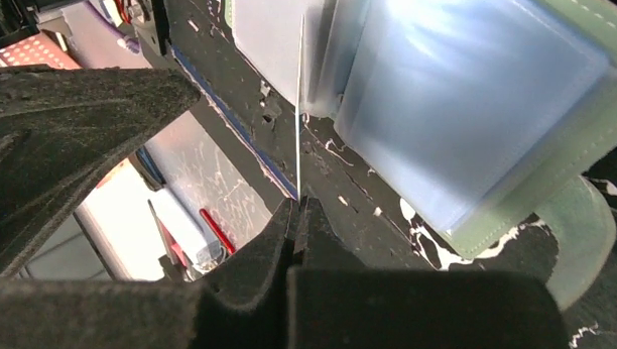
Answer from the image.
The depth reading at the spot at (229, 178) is thirty-eight centimetres.
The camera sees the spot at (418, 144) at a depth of fifteen centimetres.
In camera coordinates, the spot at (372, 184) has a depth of twenty centimetres.
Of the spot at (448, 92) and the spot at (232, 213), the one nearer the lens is the spot at (448, 92).
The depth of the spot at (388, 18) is thirteen centimetres.
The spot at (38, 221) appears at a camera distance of ten centimetres.
